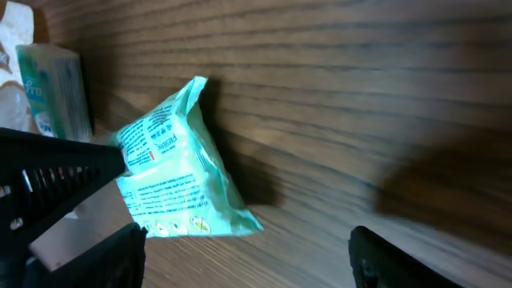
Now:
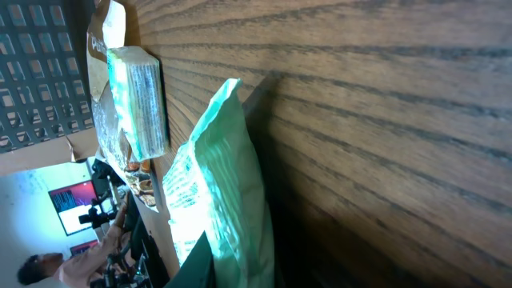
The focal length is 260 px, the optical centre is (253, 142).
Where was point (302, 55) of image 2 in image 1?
[205, 26]
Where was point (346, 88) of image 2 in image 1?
[228, 39]
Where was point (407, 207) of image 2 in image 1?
[263, 88]
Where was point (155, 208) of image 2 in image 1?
[73, 214]
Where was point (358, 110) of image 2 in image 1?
[236, 48]
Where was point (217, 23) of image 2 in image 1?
[143, 15]
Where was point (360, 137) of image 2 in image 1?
[239, 61]
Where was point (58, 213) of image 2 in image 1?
out of view
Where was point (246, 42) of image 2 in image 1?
[168, 24]
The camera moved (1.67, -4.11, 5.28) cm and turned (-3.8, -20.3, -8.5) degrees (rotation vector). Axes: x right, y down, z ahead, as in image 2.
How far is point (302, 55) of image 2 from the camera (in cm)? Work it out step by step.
Match in image 1: (205, 26)
Lens distortion: small
With the camera's turn undone = (205, 26) rotated by (3.8, 20.3, 8.5) degrees = (318, 4)
Disparity in y = 4 − 55 = -51 px
Pixels from centre = 4 − 142 = -138 px
Depth = (focal length × move down − pixels from centre × move ahead) ÷ disparity = (260 × (-4.11) − (-138) × 5.28) ÷ (-51) = (-1068.6 − (-728.64)) ÷ (-51) = -339.96 ÷ (-51) = 6.7 cm
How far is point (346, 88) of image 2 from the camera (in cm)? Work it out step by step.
Match in image 1: (228, 39)
Lens distortion: small
With the camera's turn undone = (228, 39) rotated by (3.8, 20.3, 8.5) degrees = (340, 18)
Disparity in y = 18 − 88 = -70 px
Pixels from centre = 18 − 142 = -124 px
Depth = (focal length × move down − pixels from centre × move ahead) ÷ disparity = (260 × (-4.11) − (-124) × 5.28) ÷ (-70) = (-1068.6 − (-654.72)) ÷ (-70) = -413.88 ÷ (-70) = 5.9 cm
